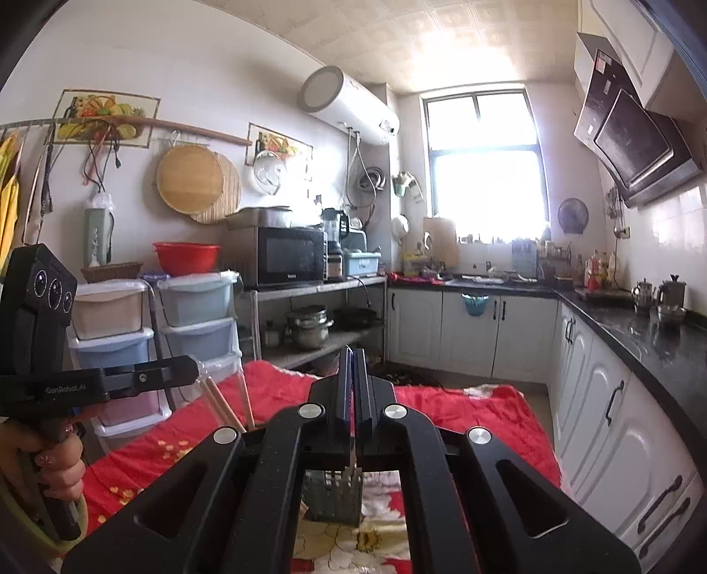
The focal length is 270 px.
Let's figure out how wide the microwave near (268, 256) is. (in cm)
25.9 cm
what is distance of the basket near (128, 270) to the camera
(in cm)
70.1 cm
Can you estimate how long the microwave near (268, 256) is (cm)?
50.8 cm
